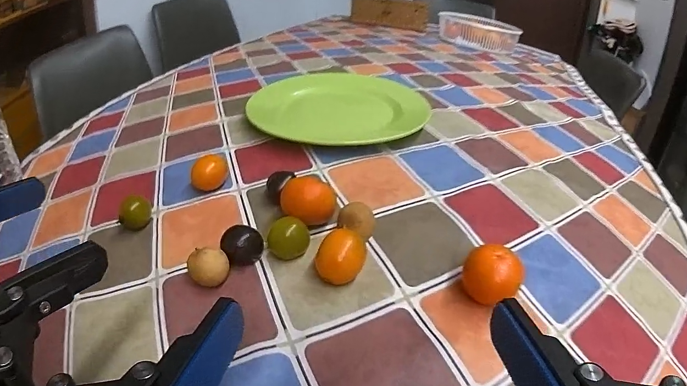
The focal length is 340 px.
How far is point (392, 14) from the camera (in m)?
0.95
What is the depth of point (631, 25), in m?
1.41
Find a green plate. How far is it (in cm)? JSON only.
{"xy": [338, 108], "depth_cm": 40.2}
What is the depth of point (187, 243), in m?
0.22
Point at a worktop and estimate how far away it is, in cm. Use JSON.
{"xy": [417, 375], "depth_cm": 16.1}
